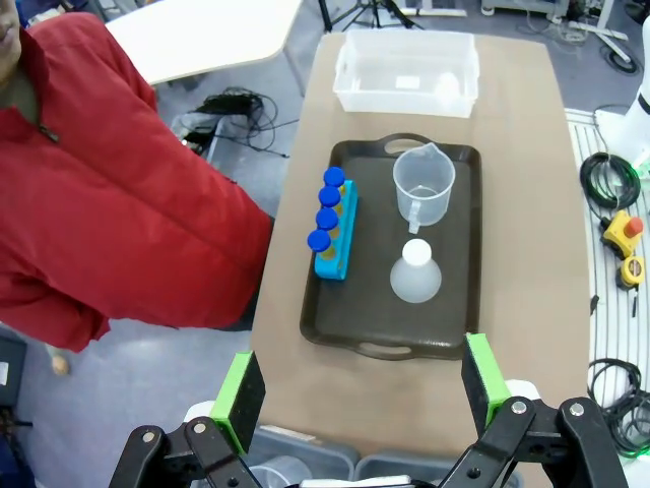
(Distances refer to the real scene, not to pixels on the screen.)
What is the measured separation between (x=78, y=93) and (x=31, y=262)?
0.237 meters

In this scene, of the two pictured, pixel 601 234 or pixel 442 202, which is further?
pixel 601 234

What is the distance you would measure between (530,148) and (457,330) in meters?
0.397

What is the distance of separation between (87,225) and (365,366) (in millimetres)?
475

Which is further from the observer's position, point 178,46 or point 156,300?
point 178,46

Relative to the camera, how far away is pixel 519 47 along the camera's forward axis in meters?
0.736

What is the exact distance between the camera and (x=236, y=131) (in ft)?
6.711

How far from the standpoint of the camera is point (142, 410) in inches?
62.42

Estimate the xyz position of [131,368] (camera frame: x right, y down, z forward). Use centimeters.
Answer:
(-102.4, 62.0, 167.8)

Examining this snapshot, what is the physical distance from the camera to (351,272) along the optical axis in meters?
0.637

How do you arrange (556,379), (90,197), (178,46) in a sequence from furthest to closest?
(178,46) > (556,379) > (90,197)

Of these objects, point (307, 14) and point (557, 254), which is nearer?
point (557, 254)

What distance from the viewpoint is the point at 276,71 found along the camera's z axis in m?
2.157

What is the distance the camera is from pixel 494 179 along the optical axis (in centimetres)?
64.2

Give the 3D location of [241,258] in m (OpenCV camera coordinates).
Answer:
(-0.180, 0.018, 0.759)

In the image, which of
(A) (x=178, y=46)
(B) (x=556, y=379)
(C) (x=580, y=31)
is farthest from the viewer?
(C) (x=580, y=31)

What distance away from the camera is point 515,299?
56.2 cm

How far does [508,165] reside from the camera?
64.6cm

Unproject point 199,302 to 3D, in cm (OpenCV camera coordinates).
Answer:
(-25.3, 10.4, 69.9)

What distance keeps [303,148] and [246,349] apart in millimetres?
1105

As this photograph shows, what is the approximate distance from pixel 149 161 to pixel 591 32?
2.849 m

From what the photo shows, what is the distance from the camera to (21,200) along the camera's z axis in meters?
0.343

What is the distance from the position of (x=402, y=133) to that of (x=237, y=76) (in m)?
1.969
